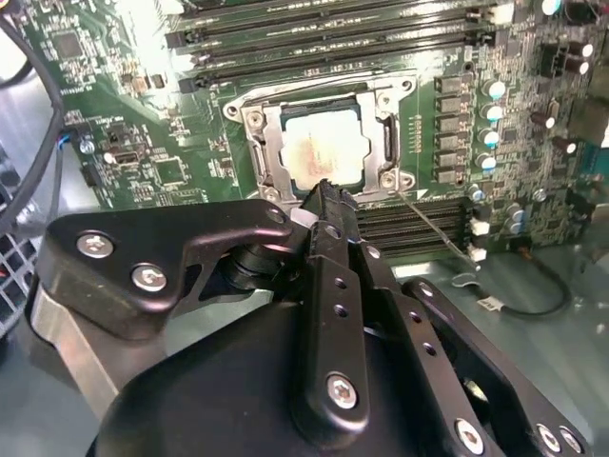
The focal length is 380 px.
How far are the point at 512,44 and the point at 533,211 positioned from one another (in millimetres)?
105

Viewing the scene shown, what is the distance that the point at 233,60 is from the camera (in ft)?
0.621

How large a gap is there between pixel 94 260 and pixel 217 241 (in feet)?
0.097

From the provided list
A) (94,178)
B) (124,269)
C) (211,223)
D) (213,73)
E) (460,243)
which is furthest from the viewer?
(460,243)

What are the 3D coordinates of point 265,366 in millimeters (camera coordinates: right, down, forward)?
(-7, 25, 68)

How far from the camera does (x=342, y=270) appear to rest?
0.322ft

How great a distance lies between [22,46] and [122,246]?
0.175 metres

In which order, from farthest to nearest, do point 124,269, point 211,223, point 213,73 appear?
point 213,73, point 211,223, point 124,269

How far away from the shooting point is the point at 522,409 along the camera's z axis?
0.082m

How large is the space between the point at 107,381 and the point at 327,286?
48mm

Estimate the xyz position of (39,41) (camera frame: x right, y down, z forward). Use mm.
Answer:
(-132, -93, 187)

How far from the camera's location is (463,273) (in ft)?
0.800

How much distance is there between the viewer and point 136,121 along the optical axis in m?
0.208

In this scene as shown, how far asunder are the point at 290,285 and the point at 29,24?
0.190m

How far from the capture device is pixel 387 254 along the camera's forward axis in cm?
25.2

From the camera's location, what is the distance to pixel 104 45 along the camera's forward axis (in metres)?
0.188

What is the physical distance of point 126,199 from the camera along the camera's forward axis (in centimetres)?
23.3

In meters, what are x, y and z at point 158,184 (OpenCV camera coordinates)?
(-0.087, -0.026, 0.228)

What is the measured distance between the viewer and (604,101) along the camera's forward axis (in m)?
0.187

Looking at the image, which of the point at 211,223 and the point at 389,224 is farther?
the point at 389,224

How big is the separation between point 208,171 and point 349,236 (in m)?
0.123

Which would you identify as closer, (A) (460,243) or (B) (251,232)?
(B) (251,232)

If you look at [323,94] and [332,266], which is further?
[323,94]
